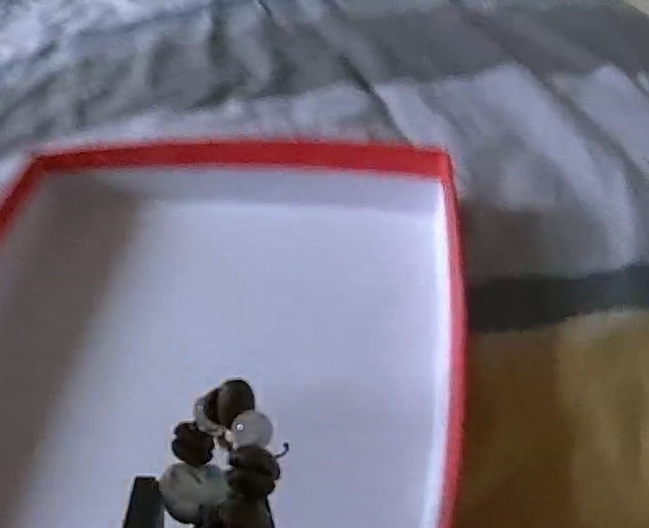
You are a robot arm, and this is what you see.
pixel 491,103 depth from viewpoint:
32.4 centimeters
farther object (pixel 570,354 | pixel 96,510):
Pixel 570,354
depth reading for pixel 241,131:
31.2 centimeters
sensor-to-pixel 637,296 distance:
21.1 centimeters
camera range to pixel 482,217:
24.9 centimeters
pixel 154,455 distance from viewpoint:
18.0 centimeters
d(pixel 96,510, pixel 241,131):
22.4 centimeters
